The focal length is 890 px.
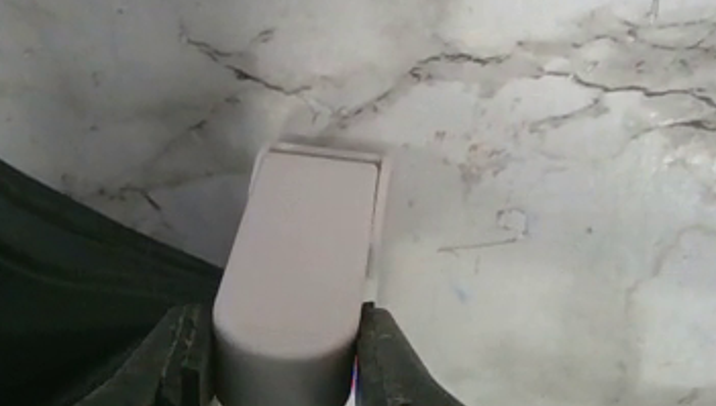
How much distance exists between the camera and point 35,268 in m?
0.140

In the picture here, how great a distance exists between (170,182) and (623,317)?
0.349ft

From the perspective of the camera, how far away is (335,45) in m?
0.186

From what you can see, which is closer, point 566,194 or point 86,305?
point 86,305

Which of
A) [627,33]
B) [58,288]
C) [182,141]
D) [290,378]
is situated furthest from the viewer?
[182,141]

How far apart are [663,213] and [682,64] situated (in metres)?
0.032

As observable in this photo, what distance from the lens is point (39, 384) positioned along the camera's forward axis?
154 mm

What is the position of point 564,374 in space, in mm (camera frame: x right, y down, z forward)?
(47, 40, 206)

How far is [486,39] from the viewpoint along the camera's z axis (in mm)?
181

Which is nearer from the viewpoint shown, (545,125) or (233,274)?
(233,274)

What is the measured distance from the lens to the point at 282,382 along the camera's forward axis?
0.125m

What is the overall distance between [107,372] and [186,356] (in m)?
0.052

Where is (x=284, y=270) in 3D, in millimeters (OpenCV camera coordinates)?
(-12, 11, 139)

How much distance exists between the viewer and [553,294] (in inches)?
7.85

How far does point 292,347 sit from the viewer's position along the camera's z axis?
0.411 feet

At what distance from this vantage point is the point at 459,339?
0.207 meters

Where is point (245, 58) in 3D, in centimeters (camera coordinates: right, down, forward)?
(-2.4, -3.1, 19.0)

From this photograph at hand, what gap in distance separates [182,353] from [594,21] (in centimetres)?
10.8

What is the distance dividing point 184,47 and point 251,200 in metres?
0.051

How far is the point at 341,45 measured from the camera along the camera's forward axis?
0.186m

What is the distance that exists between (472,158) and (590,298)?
0.042 m

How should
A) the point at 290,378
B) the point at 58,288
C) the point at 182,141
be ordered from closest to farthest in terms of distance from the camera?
the point at 290,378 < the point at 58,288 < the point at 182,141

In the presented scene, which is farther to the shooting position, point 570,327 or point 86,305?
point 570,327
